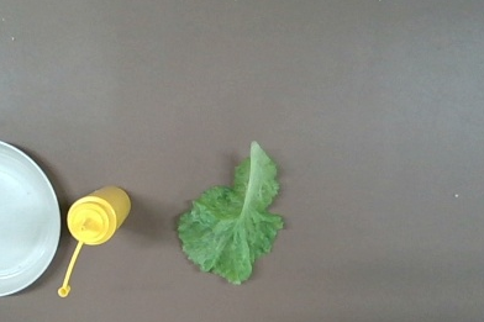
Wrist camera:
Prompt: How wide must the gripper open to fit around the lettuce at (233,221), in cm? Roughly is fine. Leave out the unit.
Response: 14

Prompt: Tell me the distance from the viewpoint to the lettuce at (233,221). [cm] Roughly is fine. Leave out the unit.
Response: 57

